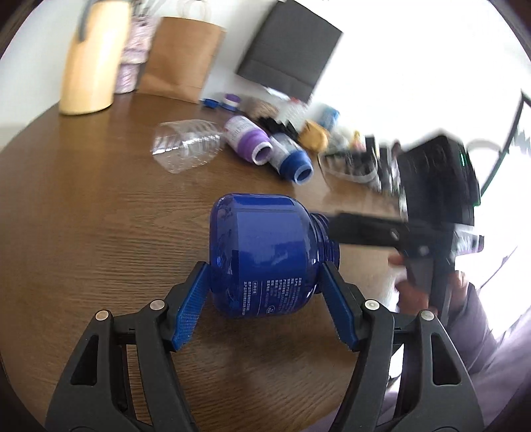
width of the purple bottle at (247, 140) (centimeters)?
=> 6.1 centimeters
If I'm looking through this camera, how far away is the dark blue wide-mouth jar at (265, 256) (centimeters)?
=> 10.7 centimeters
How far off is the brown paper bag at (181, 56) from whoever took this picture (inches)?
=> 16.8 inches
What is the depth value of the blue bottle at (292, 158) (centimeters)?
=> 33.3 centimeters
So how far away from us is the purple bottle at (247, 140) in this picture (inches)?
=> 12.7 inches
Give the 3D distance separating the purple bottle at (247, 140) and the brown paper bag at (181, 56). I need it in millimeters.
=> 400 millimeters
